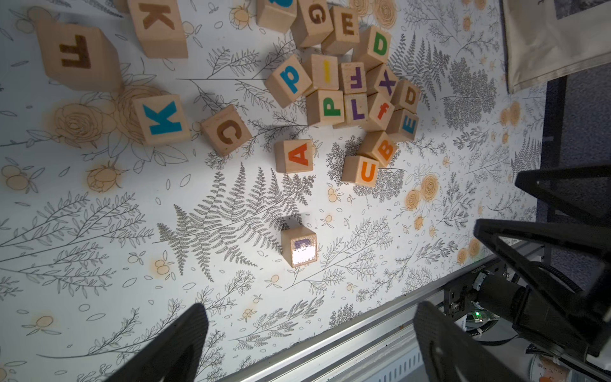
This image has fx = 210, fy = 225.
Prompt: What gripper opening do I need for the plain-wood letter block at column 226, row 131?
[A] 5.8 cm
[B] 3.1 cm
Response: B

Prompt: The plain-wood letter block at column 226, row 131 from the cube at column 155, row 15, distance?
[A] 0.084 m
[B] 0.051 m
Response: A

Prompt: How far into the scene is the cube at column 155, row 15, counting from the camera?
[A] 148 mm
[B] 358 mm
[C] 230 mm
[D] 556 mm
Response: A

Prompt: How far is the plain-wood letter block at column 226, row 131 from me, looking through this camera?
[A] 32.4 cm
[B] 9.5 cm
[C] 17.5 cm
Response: C

